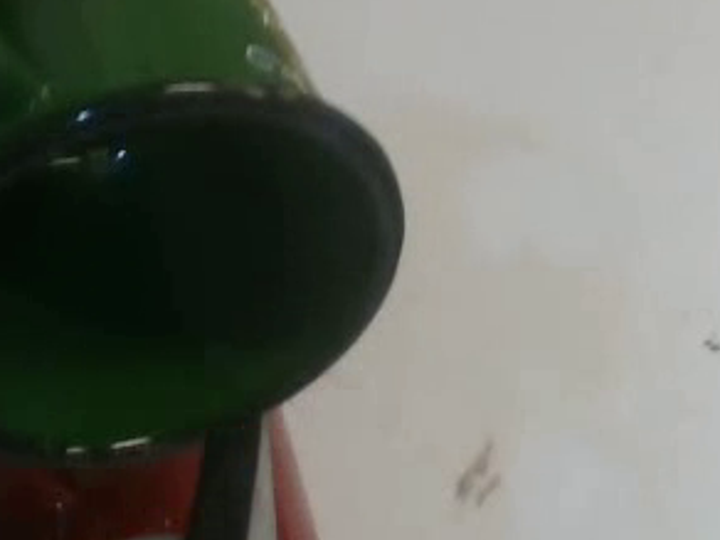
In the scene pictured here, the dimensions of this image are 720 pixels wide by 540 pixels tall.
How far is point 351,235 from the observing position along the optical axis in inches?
10.79

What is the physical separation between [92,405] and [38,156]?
73 millimetres

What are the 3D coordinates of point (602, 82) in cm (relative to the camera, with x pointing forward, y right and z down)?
(60.4, 9.8, -7.6)

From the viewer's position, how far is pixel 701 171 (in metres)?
0.582

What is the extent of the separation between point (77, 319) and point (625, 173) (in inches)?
12.81

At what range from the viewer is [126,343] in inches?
11.70

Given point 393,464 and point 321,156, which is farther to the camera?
point 393,464

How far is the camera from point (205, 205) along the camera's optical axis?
12.17 inches

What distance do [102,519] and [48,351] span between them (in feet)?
0.199

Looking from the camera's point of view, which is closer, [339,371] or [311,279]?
[311,279]

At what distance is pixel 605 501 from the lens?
49.5cm

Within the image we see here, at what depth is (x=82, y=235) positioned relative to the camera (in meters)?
0.312

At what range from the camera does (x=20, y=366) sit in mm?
281

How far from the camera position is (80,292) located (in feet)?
0.995

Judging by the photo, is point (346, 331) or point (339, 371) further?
point (339, 371)

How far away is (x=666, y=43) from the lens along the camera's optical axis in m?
0.621

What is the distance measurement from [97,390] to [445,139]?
1.022 feet

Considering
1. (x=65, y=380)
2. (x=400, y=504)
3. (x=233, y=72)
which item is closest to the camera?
(x=233, y=72)

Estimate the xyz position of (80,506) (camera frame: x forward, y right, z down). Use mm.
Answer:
(336, -63, 53)

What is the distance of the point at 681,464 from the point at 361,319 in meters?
0.258

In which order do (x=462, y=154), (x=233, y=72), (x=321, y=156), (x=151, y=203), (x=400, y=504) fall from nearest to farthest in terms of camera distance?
(x=233, y=72)
(x=321, y=156)
(x=151, y=203)
(x=400, y=504)
(x=462, y=154)

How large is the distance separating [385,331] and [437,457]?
5.1 cm

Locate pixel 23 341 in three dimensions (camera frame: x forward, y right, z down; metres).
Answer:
(0.285, -0.064, 0.014)
